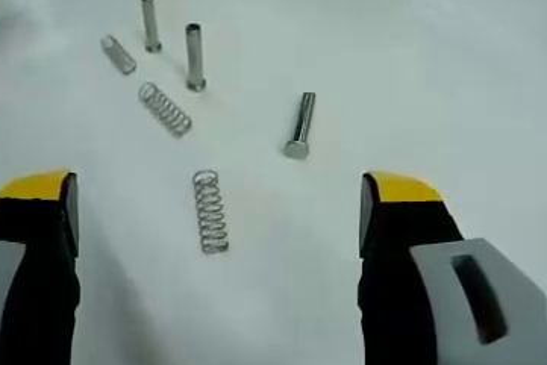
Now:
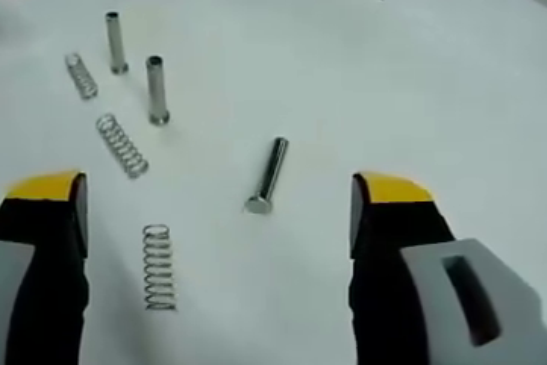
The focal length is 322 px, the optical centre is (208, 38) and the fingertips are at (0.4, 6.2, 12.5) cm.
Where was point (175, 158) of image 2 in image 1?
[215, 116]
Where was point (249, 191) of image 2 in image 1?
[285, 137]
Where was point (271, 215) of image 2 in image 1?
[308, 160]
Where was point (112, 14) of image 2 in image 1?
out of view
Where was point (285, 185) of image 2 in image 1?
[317, 132]
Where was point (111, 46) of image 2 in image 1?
[146, 26]
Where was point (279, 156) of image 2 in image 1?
[308, 107]
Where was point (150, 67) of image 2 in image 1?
[189, 33]
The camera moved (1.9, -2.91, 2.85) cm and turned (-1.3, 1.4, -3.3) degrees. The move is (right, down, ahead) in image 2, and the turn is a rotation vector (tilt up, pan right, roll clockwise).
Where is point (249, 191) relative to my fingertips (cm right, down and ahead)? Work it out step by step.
In image 1: (285, 137)
Lens distortion: too large to triangulate
Depth by eye ≈ 19.1 cm
Right of the camera ≈ 2.7 cm
Down from the camera ≈ 10.0 cm
Offset = (right, down, depth) - fingertips = (2.7, 10.0, 19.1) - (0.4, 6.2, 12.5) = (2.3, 3.8, 6.6) cm
Is that point where the fingertips would close? no
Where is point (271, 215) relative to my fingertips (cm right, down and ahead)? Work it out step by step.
In image 1: (308, 160)
Lens distortion: too large to triangulate
Depth by eye ≈ 17.6 cm
Right of the camera ≈ 4.0 cm
Down from the camera ≈ 11.1 cm
Offset = (right, down, depth) - fingertips = (4.0, 11.1, 17.6) - (0.4, 6.2, 12.5) = (3.6, 4.9, 5.1) cm
Is that point where the fingertips would close? no
